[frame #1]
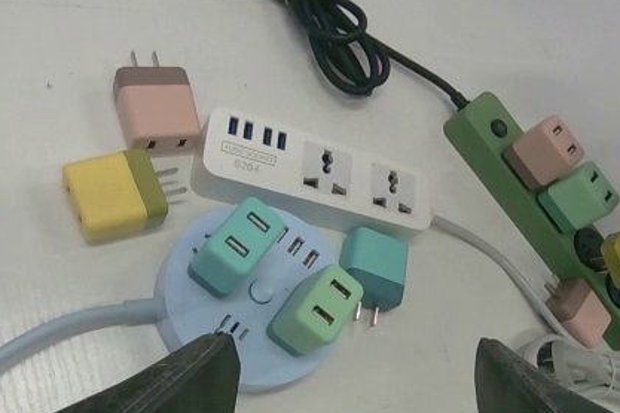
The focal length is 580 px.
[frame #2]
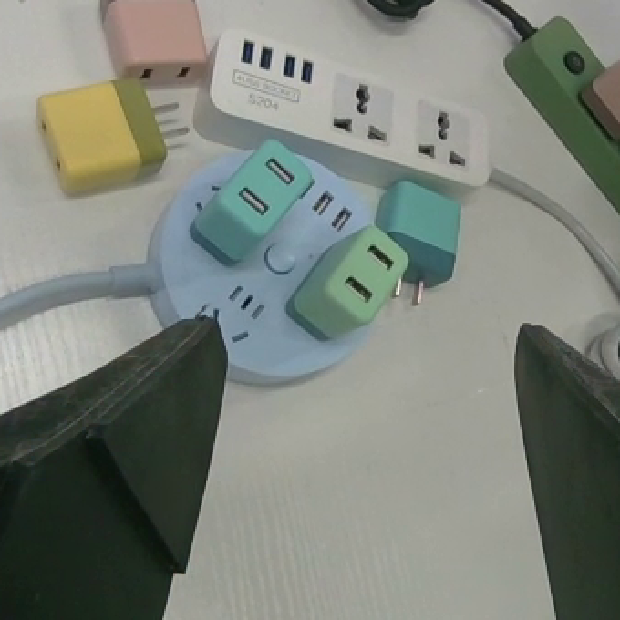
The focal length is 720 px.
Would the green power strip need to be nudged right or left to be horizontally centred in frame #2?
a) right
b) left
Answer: b
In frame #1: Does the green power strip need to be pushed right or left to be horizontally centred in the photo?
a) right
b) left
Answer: b
